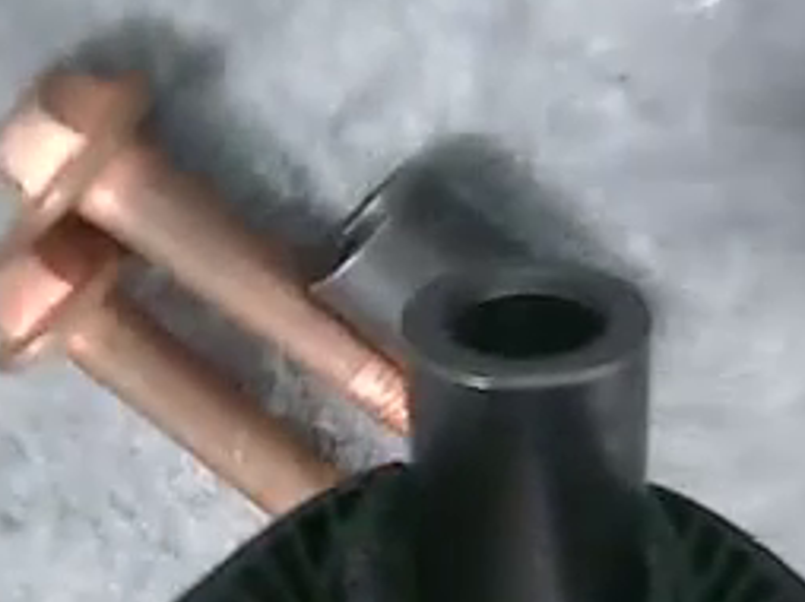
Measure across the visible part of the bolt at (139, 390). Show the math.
Physical size ~ 3.9 cm
Edges: (1, 246), (231, 486)
Apparent size = sqrt((231 - 1)**2 + (486 - 246)**2) = 332 px
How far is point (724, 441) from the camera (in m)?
0.178
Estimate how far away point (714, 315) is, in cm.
16.8
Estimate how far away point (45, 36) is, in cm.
15.2
